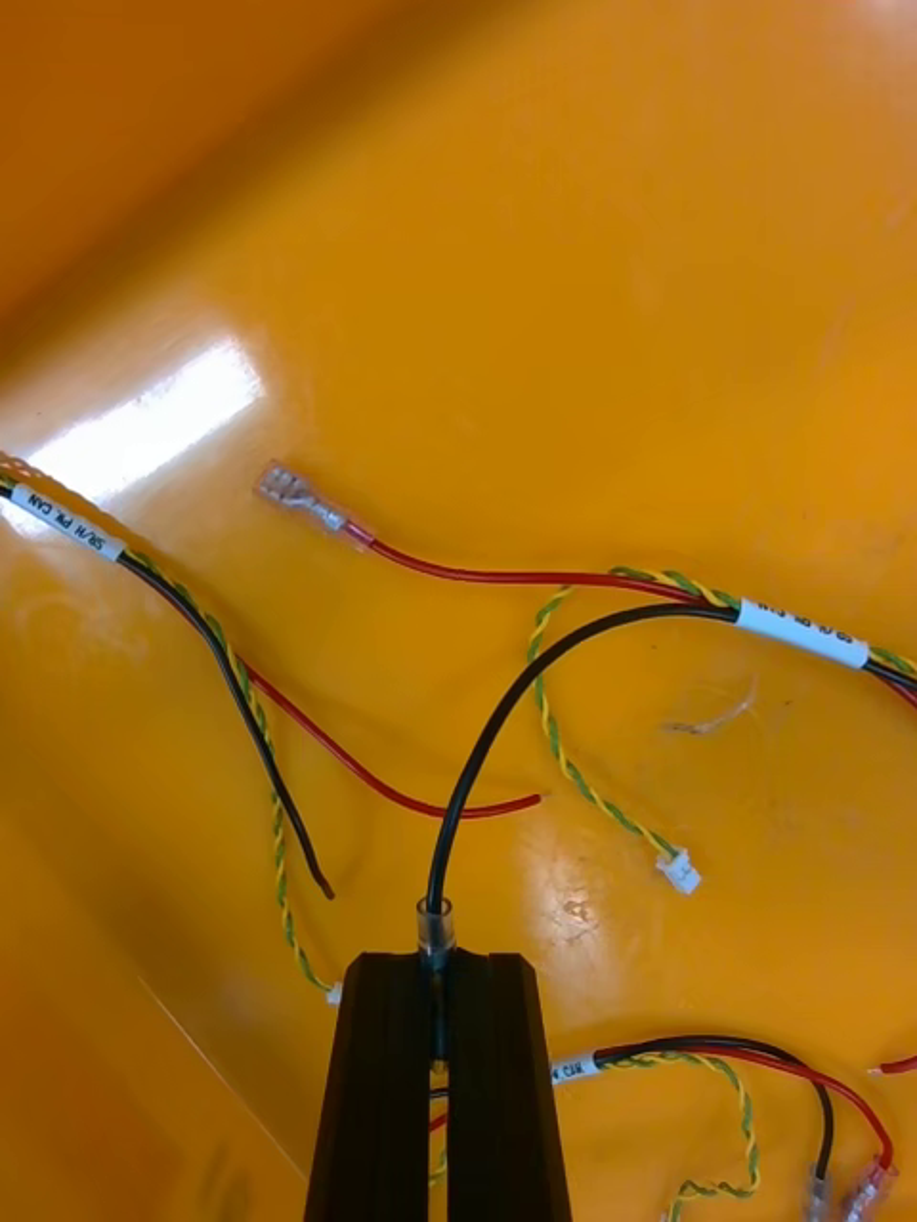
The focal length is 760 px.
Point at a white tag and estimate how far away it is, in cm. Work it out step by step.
Pixel: (753, 617)
Edge pixels: (740, 611), (867, 657)
Size in pixels = √((867 − 740)² + (657 − 611)²) = 135 px
True size ≈ 2.4 cm
Distance from the camera = focal length × true size ÷ size in pixels = 760 × 2.4 ÷ 135 = 13.5 cm
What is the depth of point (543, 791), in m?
0.152
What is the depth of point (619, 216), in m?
0.115
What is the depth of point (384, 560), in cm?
14.0
